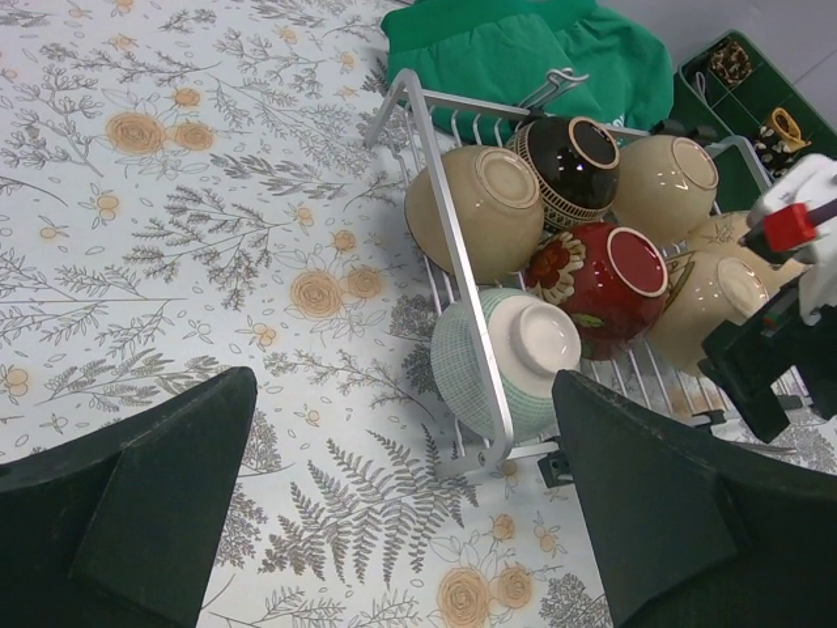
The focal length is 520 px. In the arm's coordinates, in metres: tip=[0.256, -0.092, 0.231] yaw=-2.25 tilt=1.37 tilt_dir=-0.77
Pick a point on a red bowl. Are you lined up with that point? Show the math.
Red bowl: at (599, 271)
Going straight down, the gripper lands at: (269, 488)
Offset right in the picture: about 0.196 m
Offset up in the picture: about 0.149 m
Picture right, in the arm's axes = (cos(yaw), sin(yaw)) = (cos(-2.25), sin(-2.25)) = (-0.628, -0.778)
Picture up, in the arm's axes = (-sin(yaw), cos(yaw)) = (0.778, -0.628)
Move = offset right * picture right + offset up * picture up = 0.196 * (-0.628, -0.778) + 0.149 * (0.778, -0.628) = (-0.007, -0.246) m
New position = tip + move = (0.256, -0.092) + (-0.007, -0.246) = (0.249, -0.338) m
Distance to move = sqrt((-0.007)^2 + (-0.246)^2) = 0.246 m
Lined up (within 0.02 m)? 0.246 >= 0.02, so no
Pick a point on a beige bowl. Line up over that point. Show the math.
Beige bowl: at (716, 288)
Going straight down, the gripper lands at: (269, 488)
Offset right in the picture: about 0.314 m
Offset up in the picture: about 0.159 m
Picture right, in the arm's axes = (cos(yaw), sin(yaw)) = (cos(-2.25), sin(-2.25)) = (-0.628, -0.778)
Picture up, in the arm's axes = (-sin(yaw), cos(yaw)) = (0.778, -0.628)
Move = offset right * picture right + offset up * picture up = 0.314 * (-0.628, -0.778) + 0.159 * (0.778, -0.628) = (-0.073, -0.344) m
New position = tip + move = (0.256, -0.092) + (-0.073, -0.344) = (0.183, -0.436) m
Distance to move = sqrt((-0.073)^2 + (-0.344)^2) = 0.352 m
Lined up to begin with (within 0.02 m)? 0.352 >= 0.02, so no
